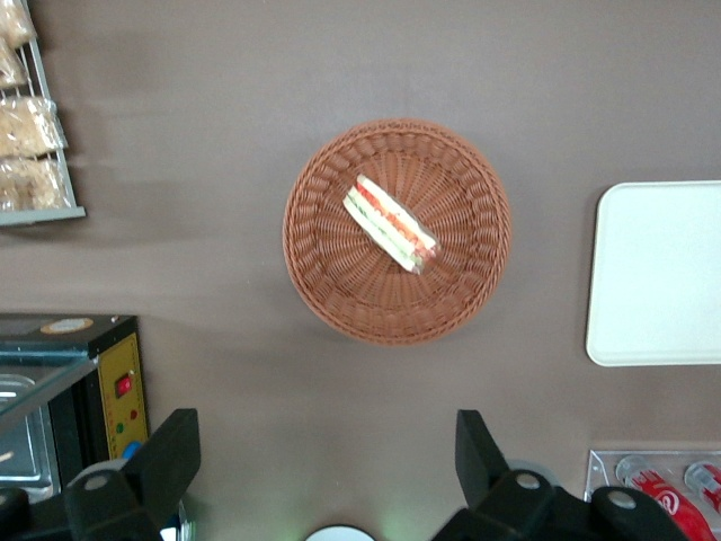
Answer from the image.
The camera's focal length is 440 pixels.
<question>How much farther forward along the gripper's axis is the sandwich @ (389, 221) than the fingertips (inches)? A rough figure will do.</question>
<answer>Approximately 15 in.</answer>
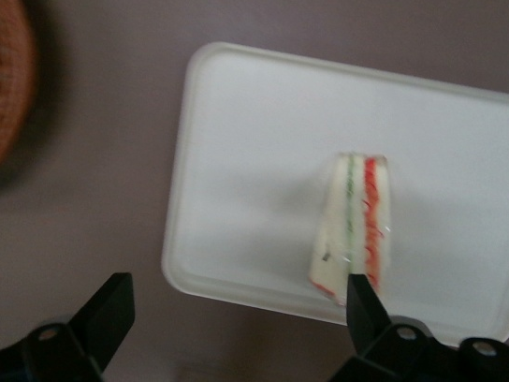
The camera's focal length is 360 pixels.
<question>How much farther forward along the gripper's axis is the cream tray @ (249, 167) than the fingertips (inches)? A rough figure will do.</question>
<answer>Approximately 9 in.</answer>
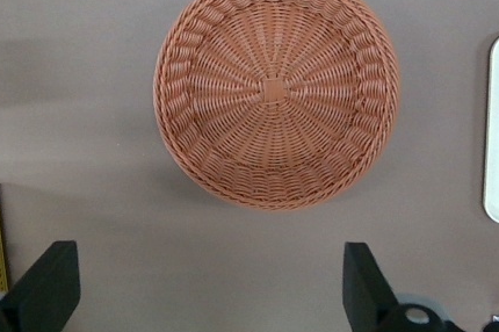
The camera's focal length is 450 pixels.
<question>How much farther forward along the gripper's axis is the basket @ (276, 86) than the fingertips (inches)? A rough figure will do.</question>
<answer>Approximately 17 in.</answer>
